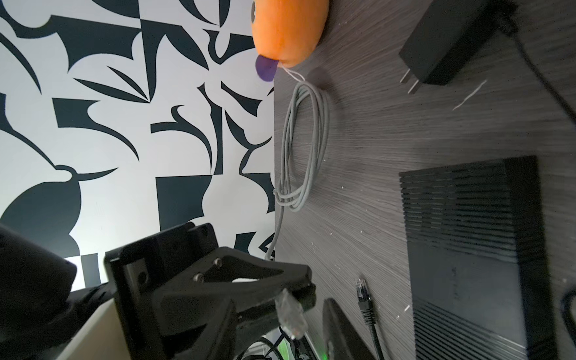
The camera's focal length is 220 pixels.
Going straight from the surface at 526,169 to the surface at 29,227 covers 0.772 meters.
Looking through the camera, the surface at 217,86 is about 0.555 meters away.
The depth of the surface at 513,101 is 0.134 meters.
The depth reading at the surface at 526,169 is 0.121 meters.
